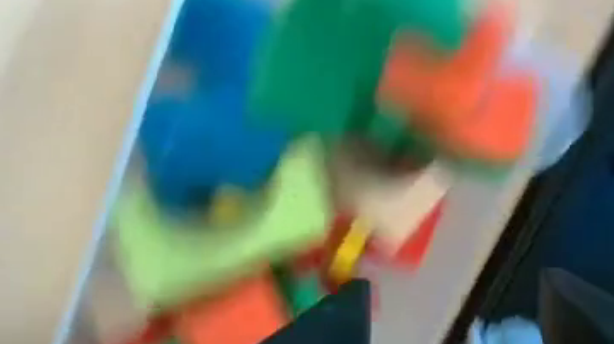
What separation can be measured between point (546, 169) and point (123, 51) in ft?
0.73

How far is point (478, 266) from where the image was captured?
0.30m

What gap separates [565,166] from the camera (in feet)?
0.98

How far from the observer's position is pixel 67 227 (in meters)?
0.22

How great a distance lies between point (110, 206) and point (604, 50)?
264 millimetres

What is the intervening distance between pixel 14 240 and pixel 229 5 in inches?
4.61

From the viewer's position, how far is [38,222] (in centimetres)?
21.8

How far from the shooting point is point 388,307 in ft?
0.95

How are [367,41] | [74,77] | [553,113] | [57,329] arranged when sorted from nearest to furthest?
[367,41] → [74,77] → [57,329] → [553,113]

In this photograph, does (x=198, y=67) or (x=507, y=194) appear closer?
(x=198, y=67)

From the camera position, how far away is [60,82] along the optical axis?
8.15 inches

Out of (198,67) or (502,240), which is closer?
(198,67)

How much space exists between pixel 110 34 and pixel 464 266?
20.9 cm

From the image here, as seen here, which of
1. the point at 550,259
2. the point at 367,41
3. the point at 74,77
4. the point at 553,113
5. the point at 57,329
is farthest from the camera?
the point at 550,259

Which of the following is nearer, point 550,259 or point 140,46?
point 140,46

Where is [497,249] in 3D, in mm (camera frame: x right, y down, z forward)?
(110, 45, 305)

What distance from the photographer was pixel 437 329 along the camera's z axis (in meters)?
0.31

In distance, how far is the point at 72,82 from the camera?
0.683 ft

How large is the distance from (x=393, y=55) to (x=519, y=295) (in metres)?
0.22

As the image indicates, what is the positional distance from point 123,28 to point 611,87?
257 millimetres

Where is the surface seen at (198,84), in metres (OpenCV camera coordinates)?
(-0.039, -0.032, 0.214)

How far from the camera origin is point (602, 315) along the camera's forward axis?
74 mm

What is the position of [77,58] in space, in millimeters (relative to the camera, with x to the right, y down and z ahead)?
(-79, -39, 207)
